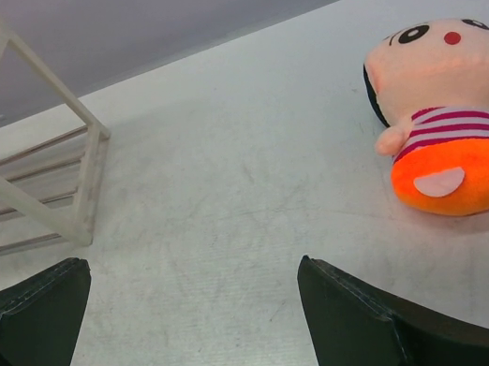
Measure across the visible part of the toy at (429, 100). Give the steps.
Physical span ≈ 15.3 cm
Edges: (429, 21), (429, 212)
Span in pixels = 212 − 21 = 191 px
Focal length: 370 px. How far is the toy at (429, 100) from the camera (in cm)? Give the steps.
Distance from the camera = focal length × physical span ÷ span in pixels = 370 × 15.3 ÷ 191 = 29.6 cm
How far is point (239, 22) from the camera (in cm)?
55.0
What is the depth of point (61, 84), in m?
0.465
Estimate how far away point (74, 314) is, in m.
0.139
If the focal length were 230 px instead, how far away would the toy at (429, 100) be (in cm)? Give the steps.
Distance from the camera = focal length × physical span ÷ span in pixels = 230 × 15.3 ÷ 191 = 18.4 cm
